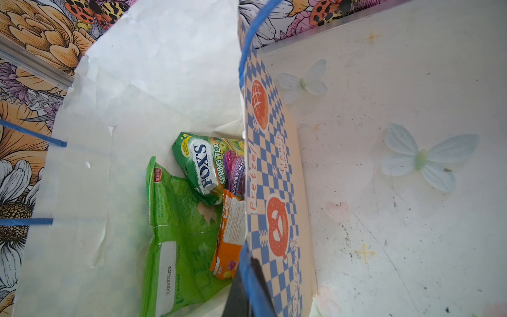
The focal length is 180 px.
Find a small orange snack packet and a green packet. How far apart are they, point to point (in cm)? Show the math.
Small orange snack packet: pixel (233, 226), depth ≈ 24.2 cm
Green packet: pixel (198, 151), depth ≈ 27.9 cm
Difference across the image ≈ 11.5 cm
Depth difference = 27.9 − 24.2 = 3.7 cm
Straight-line distance = √(difference across the image² + depth difference²) = √(11.5² + 3.7²) = 12.1 cm
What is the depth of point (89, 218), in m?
0.173
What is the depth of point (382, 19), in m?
0.347
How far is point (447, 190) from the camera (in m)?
0.246
